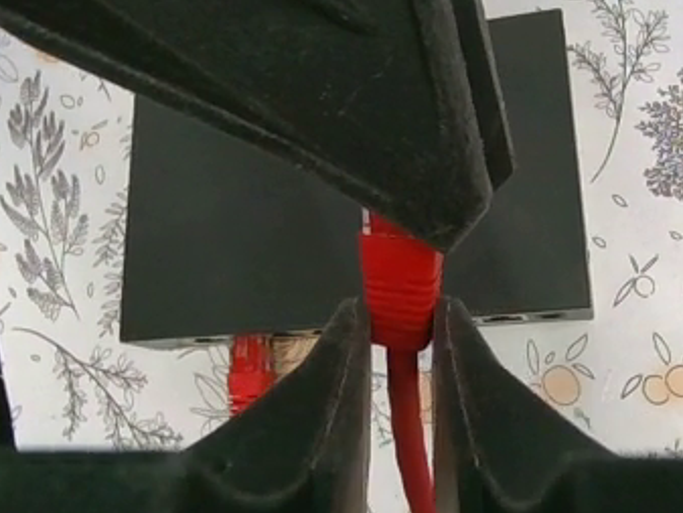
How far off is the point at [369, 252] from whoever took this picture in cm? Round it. 14 cm.
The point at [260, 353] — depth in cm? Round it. 27 cm.
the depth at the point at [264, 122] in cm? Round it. 11 cm.
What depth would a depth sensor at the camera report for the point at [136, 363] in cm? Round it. 31 cm.
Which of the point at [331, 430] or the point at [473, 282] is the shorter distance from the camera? The point at [331, 430].
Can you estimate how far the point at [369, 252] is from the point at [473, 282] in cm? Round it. 11 cm.
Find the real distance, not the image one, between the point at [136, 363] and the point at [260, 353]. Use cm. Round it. 6 cm.
